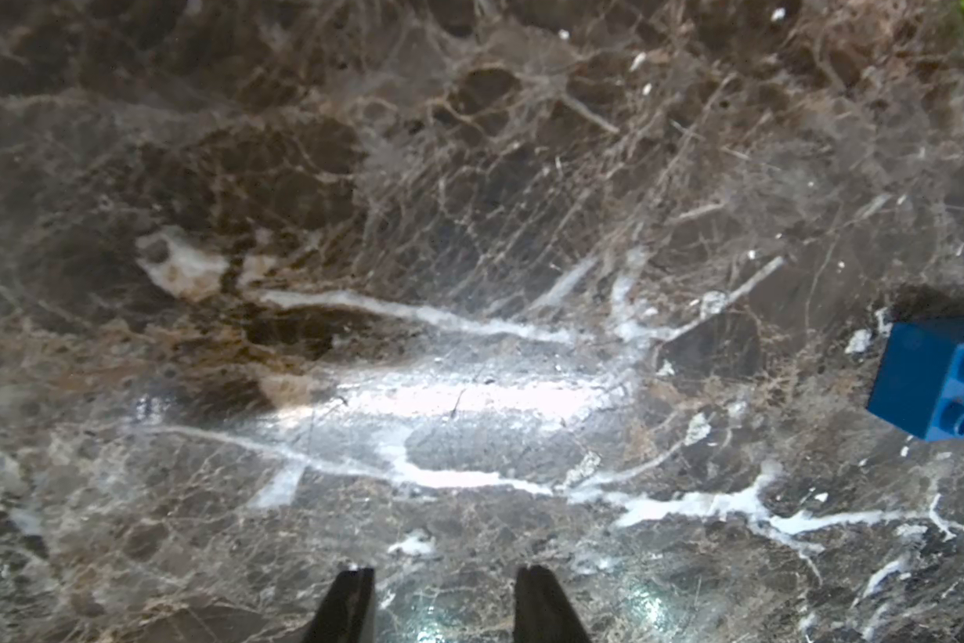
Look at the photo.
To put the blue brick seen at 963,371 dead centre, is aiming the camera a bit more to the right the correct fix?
yes

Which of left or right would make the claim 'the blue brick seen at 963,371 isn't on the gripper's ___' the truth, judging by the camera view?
left

